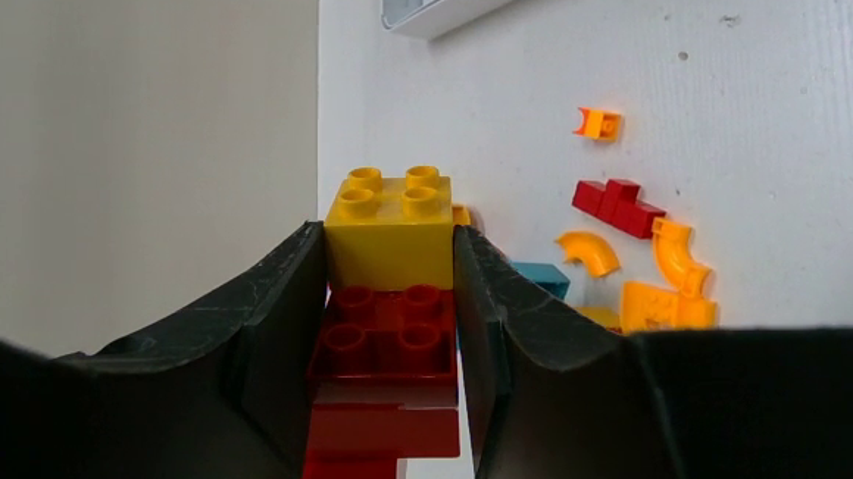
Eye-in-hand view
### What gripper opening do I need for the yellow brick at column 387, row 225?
1.2 inches

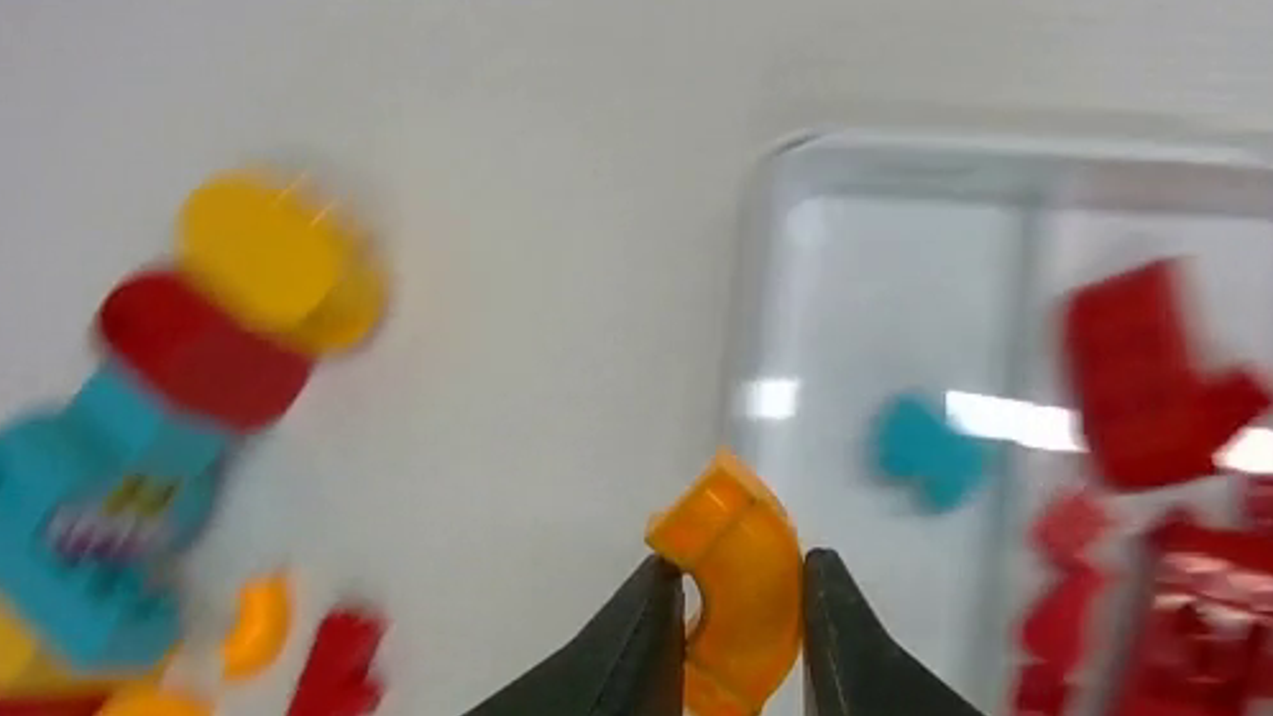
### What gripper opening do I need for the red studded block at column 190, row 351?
1.3 inches

